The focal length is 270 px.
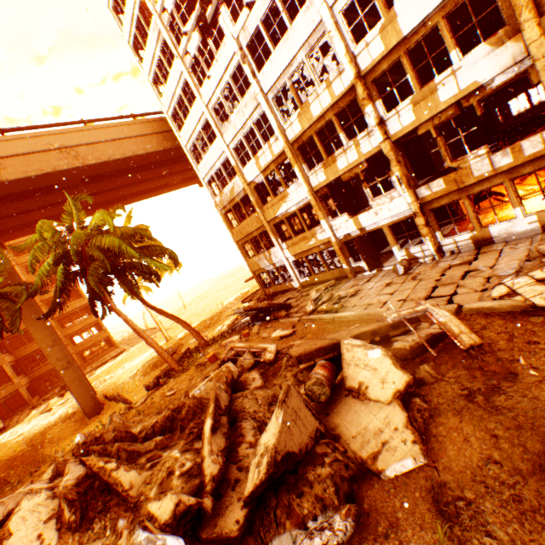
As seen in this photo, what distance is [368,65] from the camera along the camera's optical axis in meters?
11.2

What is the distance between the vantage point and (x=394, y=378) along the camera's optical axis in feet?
17.4

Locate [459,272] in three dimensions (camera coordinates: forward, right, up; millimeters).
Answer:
(10281, 7052, -16)

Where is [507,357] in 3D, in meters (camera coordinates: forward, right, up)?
(5.72, 4.92, -1.78)

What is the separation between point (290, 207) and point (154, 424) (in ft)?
47.3

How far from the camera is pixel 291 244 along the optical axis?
19.5 m

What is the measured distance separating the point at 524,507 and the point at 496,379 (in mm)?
2464

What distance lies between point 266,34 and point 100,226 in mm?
14003

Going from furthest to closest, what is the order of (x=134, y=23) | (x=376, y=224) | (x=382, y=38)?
(x=134, y=23), (x=376, y=224), (x=382, y=38)

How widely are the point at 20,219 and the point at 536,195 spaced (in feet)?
120

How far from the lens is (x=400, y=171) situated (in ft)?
39.4

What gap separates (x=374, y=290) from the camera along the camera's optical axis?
12812 millimetres

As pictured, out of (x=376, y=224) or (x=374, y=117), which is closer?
(x=374, y=117)

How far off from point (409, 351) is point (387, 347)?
0.58 meters

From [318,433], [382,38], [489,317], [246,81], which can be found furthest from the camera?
[246,81]

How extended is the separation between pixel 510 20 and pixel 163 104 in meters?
22.3

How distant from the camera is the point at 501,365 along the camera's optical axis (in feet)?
18.3

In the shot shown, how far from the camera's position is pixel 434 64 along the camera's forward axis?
1617cm

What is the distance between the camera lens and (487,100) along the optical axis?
77.0 feet

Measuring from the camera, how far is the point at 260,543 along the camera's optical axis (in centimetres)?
395

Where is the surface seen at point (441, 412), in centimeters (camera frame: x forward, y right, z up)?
(489, 304, -252)

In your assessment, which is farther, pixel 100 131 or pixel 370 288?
pixel 100 131

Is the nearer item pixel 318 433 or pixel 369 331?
pixel 318 433
